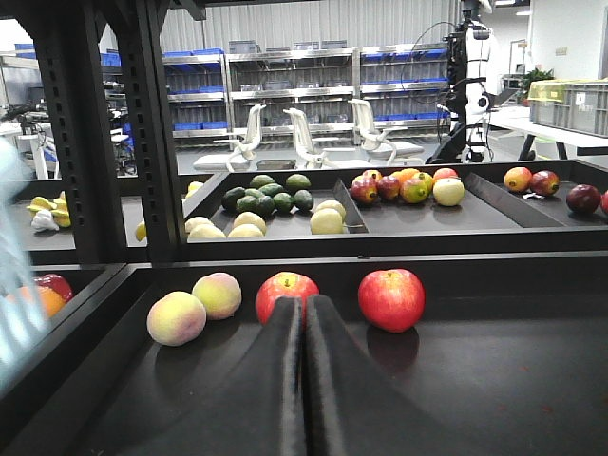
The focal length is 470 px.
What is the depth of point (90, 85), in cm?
81.2
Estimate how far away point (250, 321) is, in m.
0.757
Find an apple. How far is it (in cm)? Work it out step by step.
Location: (391, 294)
Edges: (358, 301), (425, 301)
Apparent span = 425 - 358 = 67 px
Actual span ≈ 9.7 cm
Depth = focal length · actual span / apparent span = 470 · 9.7 / 67 = 68.0 cm
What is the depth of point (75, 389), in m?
0.561
